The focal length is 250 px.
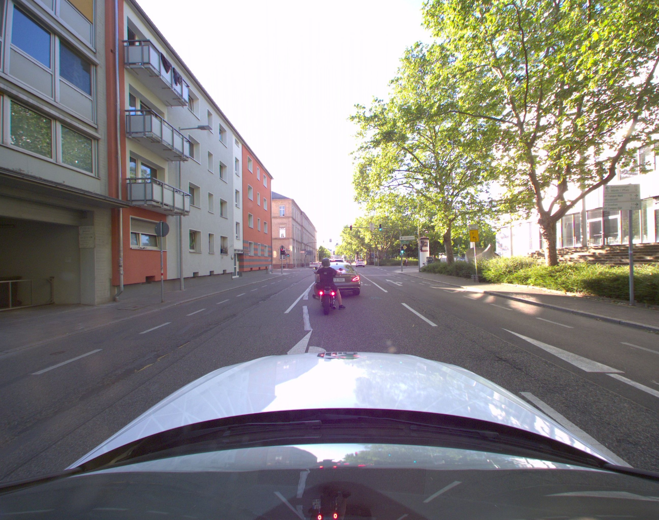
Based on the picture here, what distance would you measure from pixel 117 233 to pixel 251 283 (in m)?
8.88

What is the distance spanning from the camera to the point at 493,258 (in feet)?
56.1

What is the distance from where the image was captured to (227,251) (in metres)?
19.0

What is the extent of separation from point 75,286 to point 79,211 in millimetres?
2688

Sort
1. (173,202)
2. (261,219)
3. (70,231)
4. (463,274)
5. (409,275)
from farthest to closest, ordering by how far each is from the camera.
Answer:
(261,219)
(409,275)
(463,274)
(173,202)
(70,231)

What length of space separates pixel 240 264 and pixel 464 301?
61.6 feet

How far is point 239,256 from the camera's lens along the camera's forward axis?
73.3 feet

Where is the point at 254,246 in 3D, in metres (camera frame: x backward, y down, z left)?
(-25.10, -1.25, 8.13)

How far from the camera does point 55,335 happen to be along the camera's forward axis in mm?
5688

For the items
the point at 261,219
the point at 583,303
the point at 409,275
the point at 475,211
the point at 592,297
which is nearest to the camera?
the point at 583,303

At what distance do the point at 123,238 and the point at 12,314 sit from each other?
12.2 ft

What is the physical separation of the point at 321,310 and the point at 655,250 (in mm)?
18299

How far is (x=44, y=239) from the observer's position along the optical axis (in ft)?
29.8

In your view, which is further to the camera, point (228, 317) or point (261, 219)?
point (261, 219)

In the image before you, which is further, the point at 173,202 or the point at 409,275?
the point at 409,275

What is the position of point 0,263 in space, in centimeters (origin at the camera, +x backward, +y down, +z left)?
(-913, 17, 1235)

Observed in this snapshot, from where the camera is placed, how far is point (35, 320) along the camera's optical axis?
22.3 ft

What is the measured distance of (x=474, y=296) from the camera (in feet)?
33.1

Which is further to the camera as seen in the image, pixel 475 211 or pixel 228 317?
pixel 475 211

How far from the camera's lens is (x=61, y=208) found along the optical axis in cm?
831

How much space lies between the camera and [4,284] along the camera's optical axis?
8.45 metres

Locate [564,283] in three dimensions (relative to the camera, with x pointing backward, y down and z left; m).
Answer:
(-9.62, 0.96, -8.98)

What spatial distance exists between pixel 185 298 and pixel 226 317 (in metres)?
4.84
